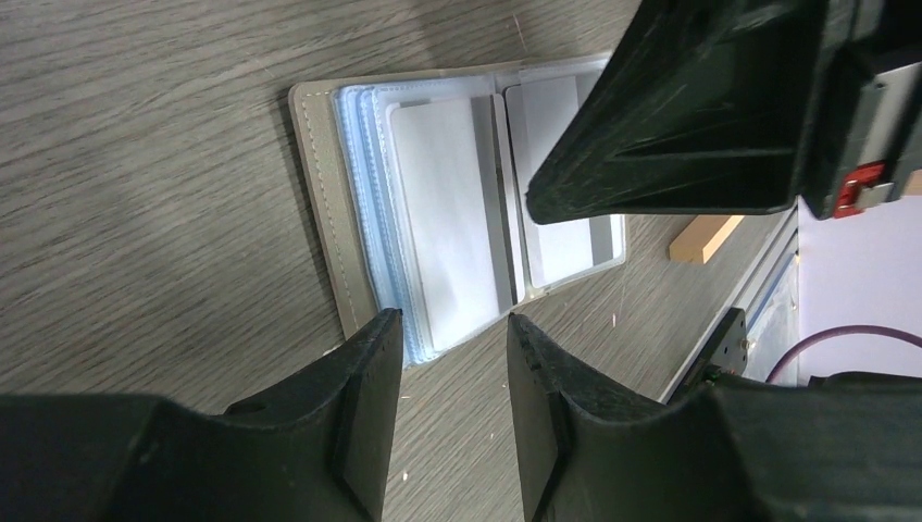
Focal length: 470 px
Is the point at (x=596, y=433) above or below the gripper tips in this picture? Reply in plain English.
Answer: In the picture, the point at (x=596, y=433) is below the gripper tips.
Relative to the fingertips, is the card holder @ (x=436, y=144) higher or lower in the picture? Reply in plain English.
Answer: The card holder @ (x=436, y=144) is higher in the picture.
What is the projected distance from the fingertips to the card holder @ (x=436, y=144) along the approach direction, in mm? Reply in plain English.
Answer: The remaining forward travel before the fingers are even with the card holder @ (x=436, y=144) is 50 millimeters.
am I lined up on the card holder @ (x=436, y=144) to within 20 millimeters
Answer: no
